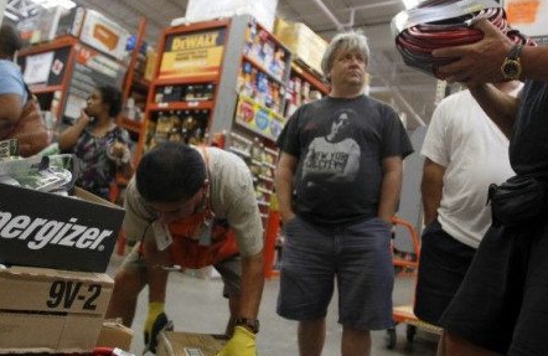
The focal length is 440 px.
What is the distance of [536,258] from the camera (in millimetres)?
806

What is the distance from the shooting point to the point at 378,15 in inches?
373

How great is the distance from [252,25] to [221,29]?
363mm

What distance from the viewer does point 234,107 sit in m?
4.55

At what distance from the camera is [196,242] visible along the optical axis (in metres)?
1.64

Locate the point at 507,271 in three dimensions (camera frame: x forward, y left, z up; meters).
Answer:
(0.88, -0.48, -0.19)

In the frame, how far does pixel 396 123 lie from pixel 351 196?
378 millimetres

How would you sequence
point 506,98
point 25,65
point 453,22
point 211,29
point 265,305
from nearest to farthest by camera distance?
point 453,22
point 506,98
point 265,305
point 211,29
point 25,65

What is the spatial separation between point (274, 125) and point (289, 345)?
10.8 feet

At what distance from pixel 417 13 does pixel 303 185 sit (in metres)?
0.87

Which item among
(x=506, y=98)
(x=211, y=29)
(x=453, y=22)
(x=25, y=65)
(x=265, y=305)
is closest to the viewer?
(x=453, y=22)

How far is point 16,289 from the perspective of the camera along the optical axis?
0.76 meters

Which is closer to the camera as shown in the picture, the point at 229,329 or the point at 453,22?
the point at 453,22

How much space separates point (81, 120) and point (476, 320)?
294 cm

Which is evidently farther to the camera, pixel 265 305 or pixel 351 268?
pixel 265 305

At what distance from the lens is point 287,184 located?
1.90 m

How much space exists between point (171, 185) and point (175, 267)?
682mm

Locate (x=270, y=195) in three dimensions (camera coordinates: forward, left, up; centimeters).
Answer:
(552, 3, -22)

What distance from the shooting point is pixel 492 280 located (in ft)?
2.95

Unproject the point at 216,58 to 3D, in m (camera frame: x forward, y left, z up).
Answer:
(4.78, 0.62, 1.28)

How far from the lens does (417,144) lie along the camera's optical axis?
12.0ft

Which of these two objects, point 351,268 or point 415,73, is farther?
point 415,73

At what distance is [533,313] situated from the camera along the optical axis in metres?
0.74
